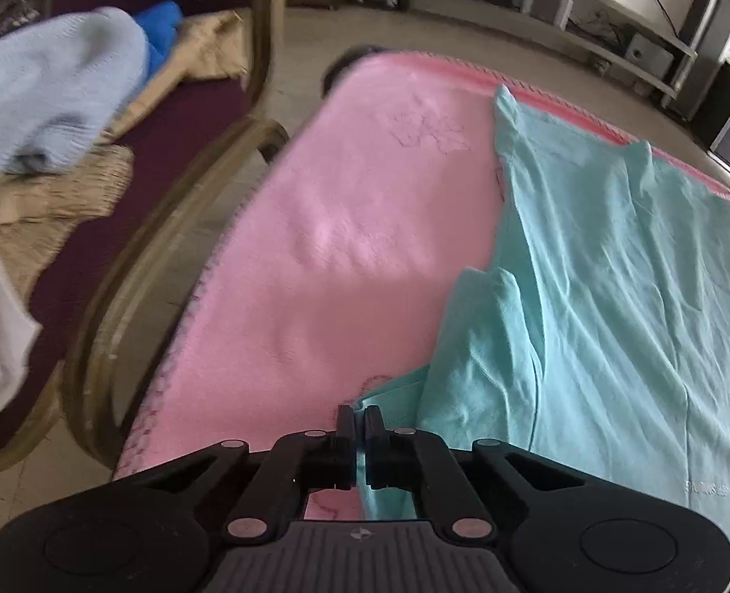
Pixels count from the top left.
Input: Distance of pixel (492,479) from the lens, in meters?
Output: 0.075m
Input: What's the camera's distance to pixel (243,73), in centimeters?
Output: 24.9cm
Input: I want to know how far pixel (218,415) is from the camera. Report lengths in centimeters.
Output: 15.9cm
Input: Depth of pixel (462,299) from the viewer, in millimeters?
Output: 179mm
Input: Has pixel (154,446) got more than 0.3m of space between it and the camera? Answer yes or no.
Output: no
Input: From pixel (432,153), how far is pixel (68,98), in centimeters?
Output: 24.3cm
